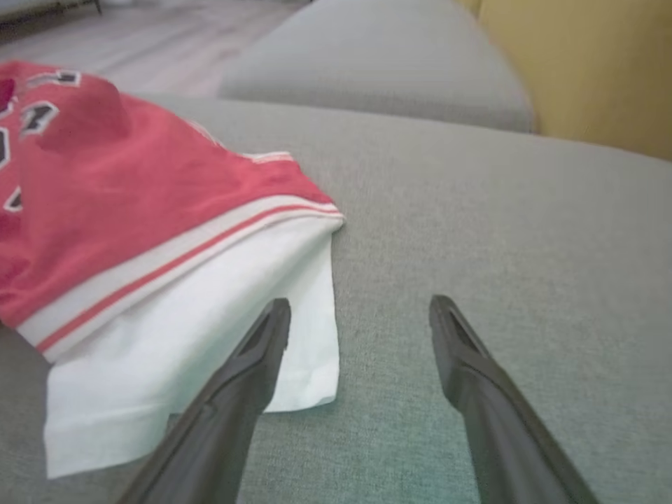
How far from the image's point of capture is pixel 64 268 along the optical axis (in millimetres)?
136

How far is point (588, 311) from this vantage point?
18.5 cm

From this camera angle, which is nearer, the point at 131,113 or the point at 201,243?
the point at 201,243

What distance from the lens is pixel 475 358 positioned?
0.257 feet

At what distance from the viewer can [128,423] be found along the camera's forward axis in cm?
11.1

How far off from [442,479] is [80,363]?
143mm

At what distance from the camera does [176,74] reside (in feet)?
5.405

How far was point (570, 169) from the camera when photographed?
0.311 metres

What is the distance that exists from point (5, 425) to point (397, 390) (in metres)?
0.167

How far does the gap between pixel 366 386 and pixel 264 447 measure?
1.95 inches

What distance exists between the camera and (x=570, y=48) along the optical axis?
21.79 inches

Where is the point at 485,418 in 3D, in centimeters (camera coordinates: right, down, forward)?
(3.0, 3.4, 6.6)

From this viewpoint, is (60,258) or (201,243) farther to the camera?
(201,243)

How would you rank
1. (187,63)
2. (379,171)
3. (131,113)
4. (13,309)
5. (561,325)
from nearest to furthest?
(13,309) → (561,325) → (131,113) → (379,171) → (187,63)

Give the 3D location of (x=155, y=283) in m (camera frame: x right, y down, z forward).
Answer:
(-0.077, 0.014, 0.150)

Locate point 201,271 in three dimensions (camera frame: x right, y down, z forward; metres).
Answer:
(-0.061, 0.009, 0.160)

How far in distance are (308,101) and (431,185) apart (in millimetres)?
388

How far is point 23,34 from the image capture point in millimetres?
2144

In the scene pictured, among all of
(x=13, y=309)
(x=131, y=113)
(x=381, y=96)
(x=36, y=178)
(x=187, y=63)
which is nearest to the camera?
(x=13, y=309)

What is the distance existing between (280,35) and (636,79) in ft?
1.995

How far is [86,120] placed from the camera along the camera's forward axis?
18.0 cm

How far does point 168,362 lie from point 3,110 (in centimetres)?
22.6

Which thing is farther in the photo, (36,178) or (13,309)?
(36,178)
